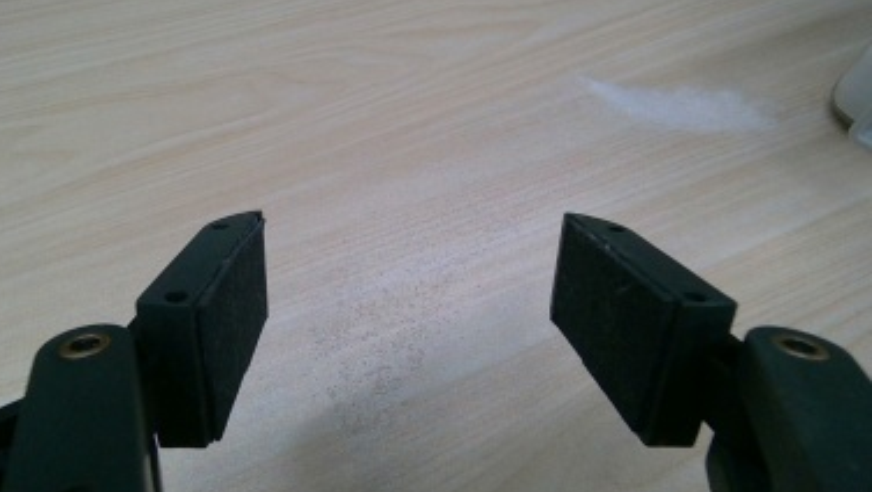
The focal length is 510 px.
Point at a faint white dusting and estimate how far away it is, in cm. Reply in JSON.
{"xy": [696, 110], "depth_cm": 19.0}
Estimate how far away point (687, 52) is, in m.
0.211
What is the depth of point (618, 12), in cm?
23.1
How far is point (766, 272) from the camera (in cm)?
14.7
